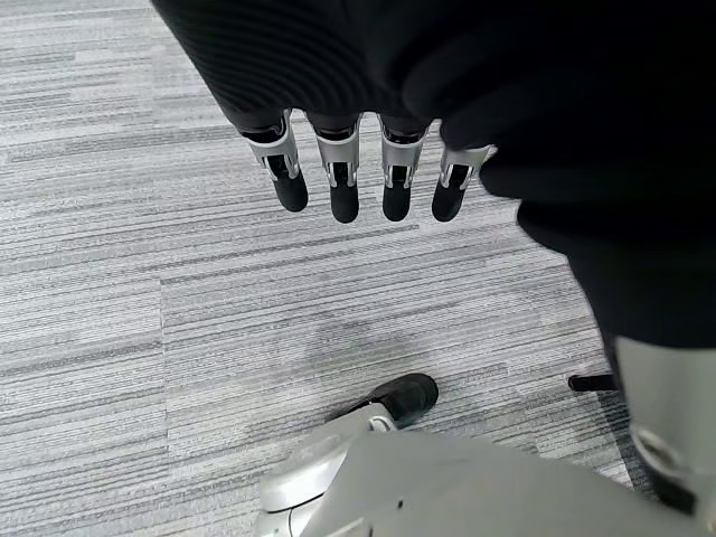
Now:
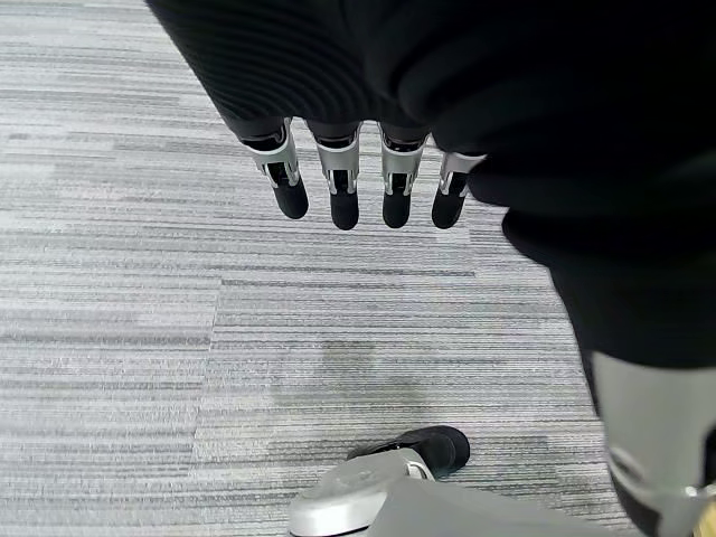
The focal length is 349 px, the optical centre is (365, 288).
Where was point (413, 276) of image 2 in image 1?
[360, 240]
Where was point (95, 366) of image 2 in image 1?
[46, 393]
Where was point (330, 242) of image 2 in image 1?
[268, 220]
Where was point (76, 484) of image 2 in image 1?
[57, 509]
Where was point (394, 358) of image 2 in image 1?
[354, 322]
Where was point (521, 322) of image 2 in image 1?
[469, 264]
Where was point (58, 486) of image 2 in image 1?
[38, 514]
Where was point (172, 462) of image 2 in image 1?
[151, 466]
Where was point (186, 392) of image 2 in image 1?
[149, 398]
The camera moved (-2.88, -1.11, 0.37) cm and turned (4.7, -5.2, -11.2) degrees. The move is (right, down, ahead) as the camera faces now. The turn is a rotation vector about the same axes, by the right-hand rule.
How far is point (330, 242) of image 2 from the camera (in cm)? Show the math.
Same point in image 1: (268, 220)
Lens distortion: small
Without the rotation = (268, 220) rotated by (-4.7, 5.2, 11.2) degrees = (314, 236)
Shift in x = 314 − 330 = -16 px
Pixels from centre = 314 − 365 = -51 px
Depth = (focal length × move right − pixels from centre × move ahead) ÷ shift = (349 × (-2.88) − (-51) × 0.37) ÷ (-16) = (-1005.12 − (-18.87)) ÷ (-16) = -986.25 ÷ (-16) = 61.6 cm
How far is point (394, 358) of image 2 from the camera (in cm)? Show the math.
Same point in image 1: (354, 322)
Lens distortion: small
Without the rotation = (354, 322) rotated by (-4.7, 5.2, 11.2) degrees = (376, 351)
Shift in x = 376 − 394 = -18 px
Pixels from centre = 376 − 365 = 11 px
Depth = (focal length × move right − pixels from centre × move ahead) ÷ shift = (349 × (-2.88) − 11 × 0.37) ÷ (-18) = (-1005.12 − 4.07) ÷ (-18) = -1009.19 ÷ (-18) = 56.1 cm
